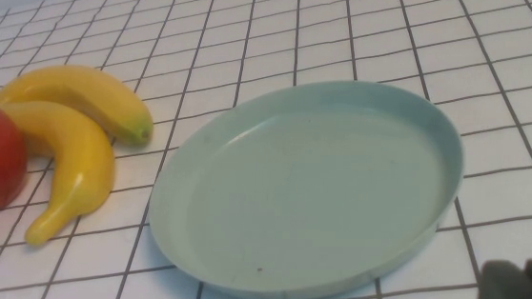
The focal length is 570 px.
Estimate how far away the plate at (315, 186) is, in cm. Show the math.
True span ≈ 17.9 cm
Edge pixels: (152, 231), (462, 153)
Span in the image = √((462 - 152)² + (231 - 153)²) = 320 px
Distance from the camera = focal length × true span / span in the image = 570 × 17.9 / 320 = 31.9 cm
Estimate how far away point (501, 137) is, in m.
0.35
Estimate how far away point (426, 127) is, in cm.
35.5
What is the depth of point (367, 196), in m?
0.33
